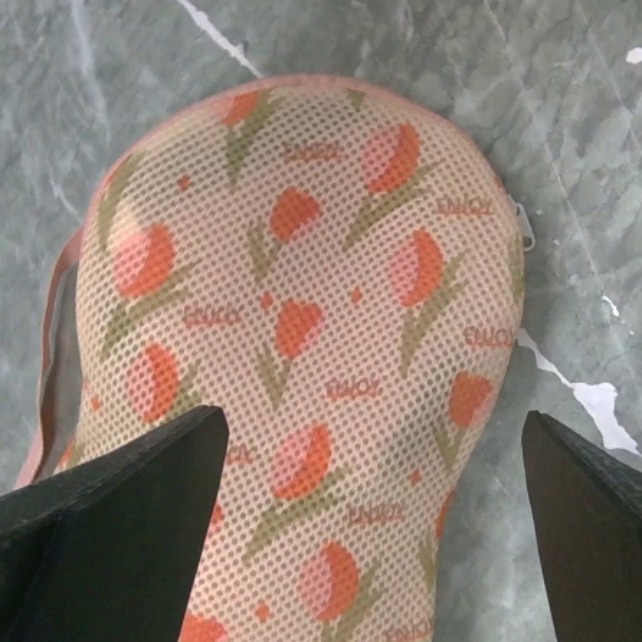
sideways alignment to the pink strap at (46,385) (centimetres; count right as positive):
-16.8
axial distance tip to the pink strap at (46,385) (centimetres):
9.6
